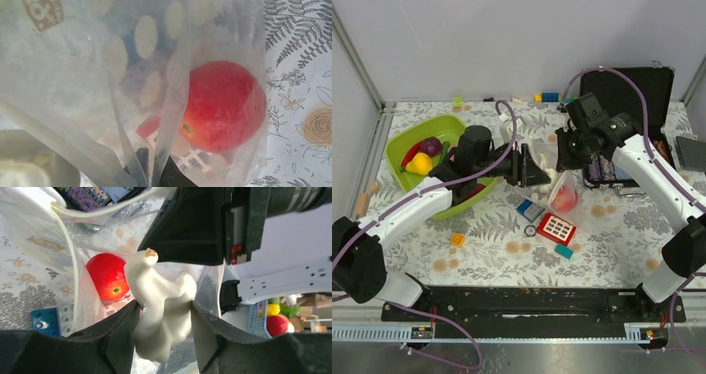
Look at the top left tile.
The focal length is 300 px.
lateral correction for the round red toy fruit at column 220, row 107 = 5.6 centimetres right.
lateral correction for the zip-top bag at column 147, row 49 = 0.5 centimetres left.
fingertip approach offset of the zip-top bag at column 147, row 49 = 17.5 centimetres.
